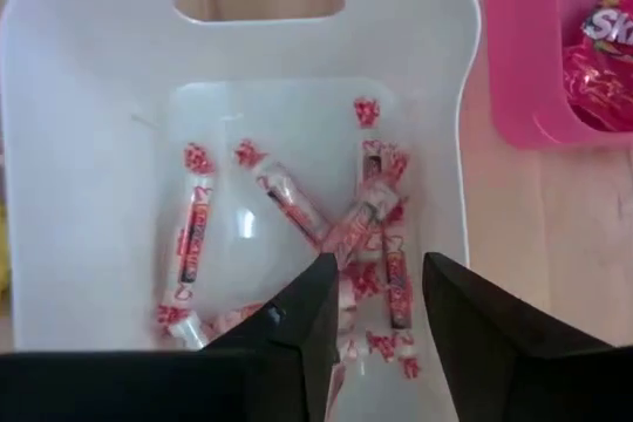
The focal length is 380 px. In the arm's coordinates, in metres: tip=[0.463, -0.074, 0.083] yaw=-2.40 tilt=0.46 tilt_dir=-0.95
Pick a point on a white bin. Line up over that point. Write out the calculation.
White bin: pixel (113, 65)
Where the gripper would land: (368, 263)
Gap right in the image: about -0.100 m
Gap up in the image: about 0.075 m
Image right, in the arm's axes = (cos(yaw), sin(yaw)) = (cos(-2.40), sin(-2.40)) = (-0.737, -0.675)
Image up, in the arm's axes = (-sin(yaw), cos(yaw)) = (0.675, -0.737)
Move = gap right * image right + gap up * image up = -0.100 * (-0.737, -0.675) + 0.075 * (0.675, -0.737) = (0.124, 0.012) m
Target = tip + move = (0.463, -0.074) + (0.124, 0.012) = (0.587, -0.062) m
Distance to move = sqrt(0.124^2 + 0.012^2) = 0.125 m
Lined up before moving (within 0.02 m)? 0.125 >= 0.02, so no
